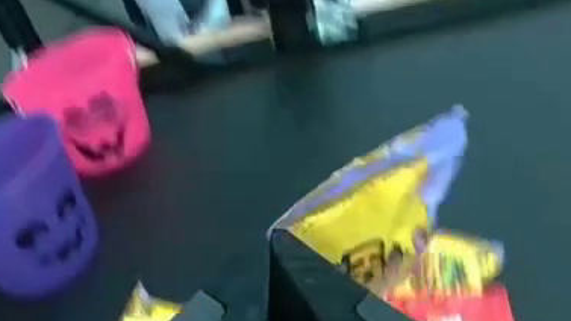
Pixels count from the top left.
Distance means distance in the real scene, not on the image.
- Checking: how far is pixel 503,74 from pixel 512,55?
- 4.1 centimeters
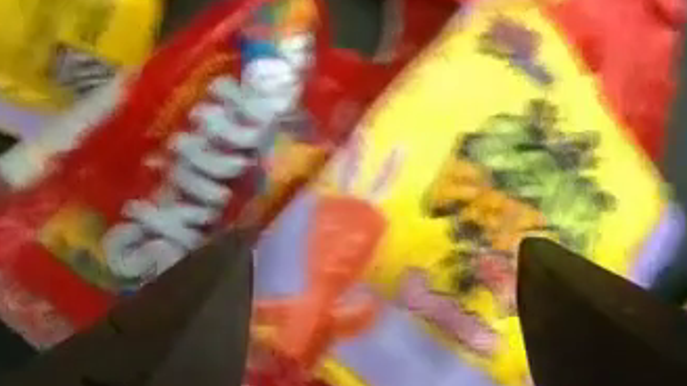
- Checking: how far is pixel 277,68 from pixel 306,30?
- 1.0 centimeters
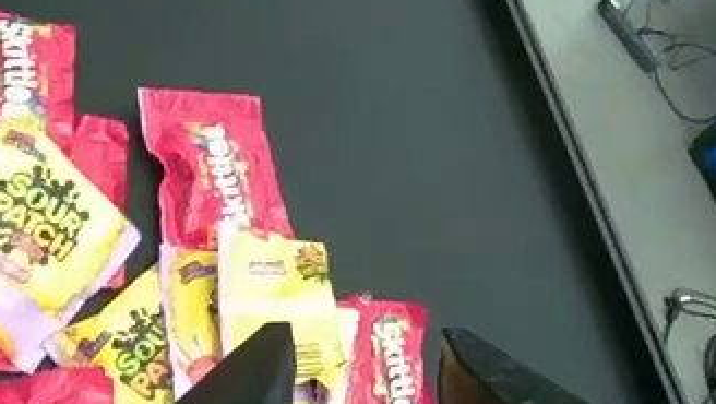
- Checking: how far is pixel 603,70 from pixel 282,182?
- 210.3 centimeters
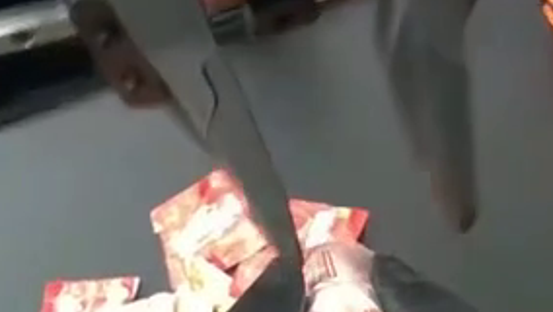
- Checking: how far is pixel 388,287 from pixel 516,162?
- 33.9 centimeters
